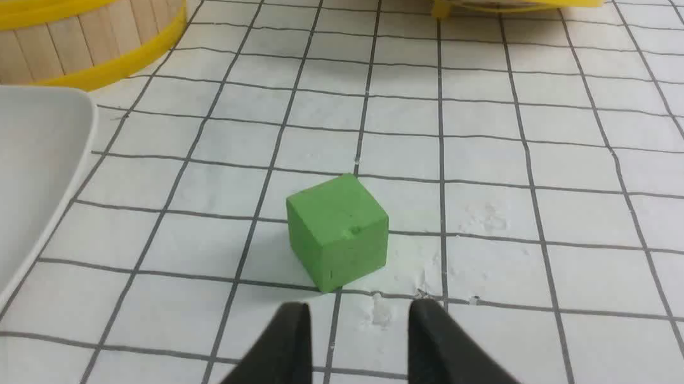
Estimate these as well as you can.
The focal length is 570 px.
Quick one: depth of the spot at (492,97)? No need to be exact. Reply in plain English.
The spot at (492,97) is at a depth of 38 cm.
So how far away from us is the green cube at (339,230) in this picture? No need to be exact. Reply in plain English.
The range from the camera to the green cube at (339,230) is 24 cm.
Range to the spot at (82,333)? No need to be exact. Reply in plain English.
The spot at (82,333) lies at roughly 25 cm from the camera.
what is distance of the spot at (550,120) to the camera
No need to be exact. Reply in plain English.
The spot at (550,120) lies at roughly 36 cm from the camera.
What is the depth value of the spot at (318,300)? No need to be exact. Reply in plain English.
The range from the camera to the spot at (318,300) is 26 cm.
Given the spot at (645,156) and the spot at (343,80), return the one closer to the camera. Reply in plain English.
Depth-wise, of the spot at (645,156) and the spot at (343,80), the nearer is the spot at (645,156).
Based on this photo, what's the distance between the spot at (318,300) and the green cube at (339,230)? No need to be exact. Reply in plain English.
A string stretched from the spot at (318,300) to the green cube at (339,230) would measure 4 cm.
